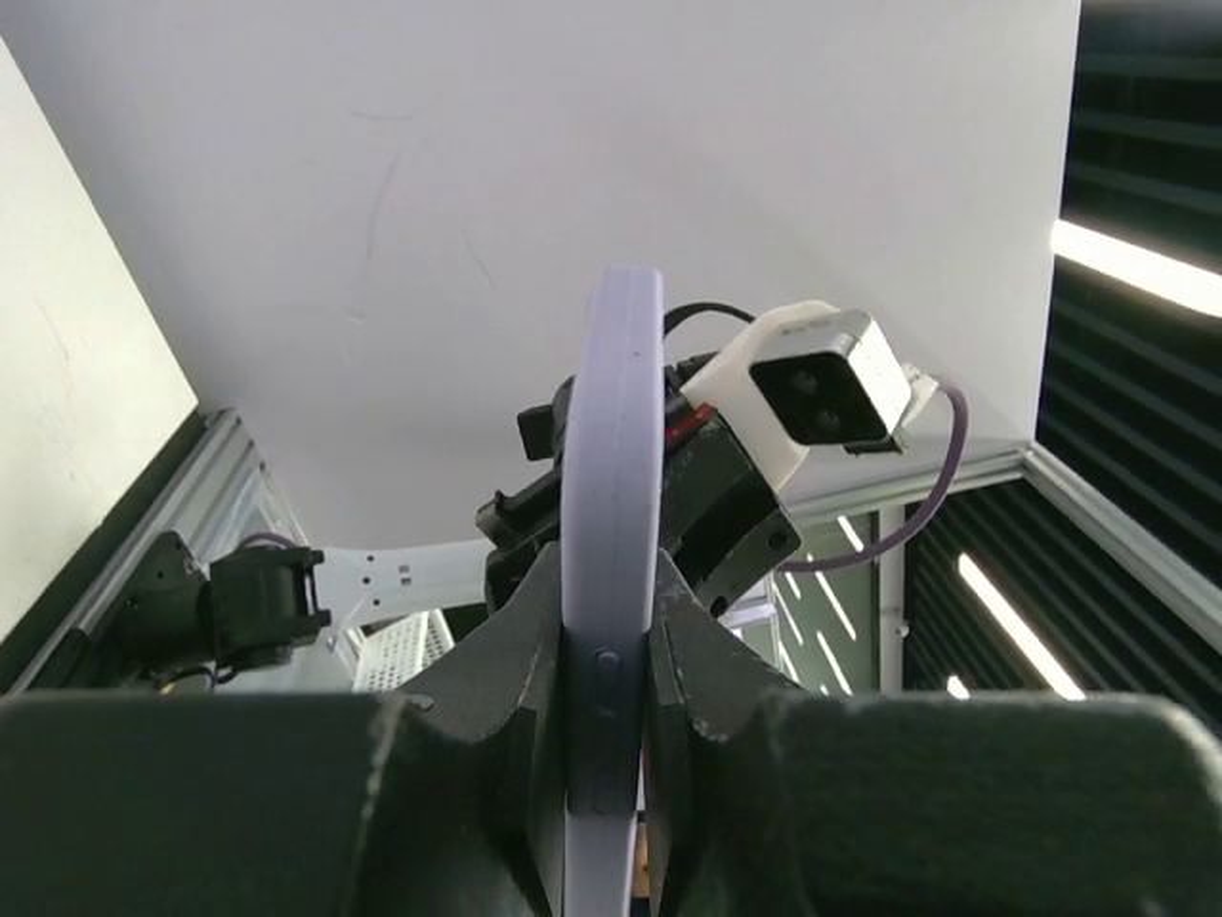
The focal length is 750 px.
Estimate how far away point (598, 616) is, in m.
0.097
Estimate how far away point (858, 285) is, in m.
0.791
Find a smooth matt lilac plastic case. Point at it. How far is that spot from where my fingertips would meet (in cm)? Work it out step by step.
Where the fingertips would meet: at (612, 558), depth ≈ 14.9 cm
Smooth matt lilac plastic case: at (613, 476), depth ≈ 9.5 cm
Forward = object depth − fingertip depth = 9.5 − 14.9 = -5.4 cm
Right of the fingertips ≈ 0.1 cm
Down from the fingertips ≈ -1.6 cm
Straight-line distance = √(forward² + right² + down²) = √((-5.4)² + 0.1² + (-1.6)²) = 5.6 cm
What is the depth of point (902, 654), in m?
3.843
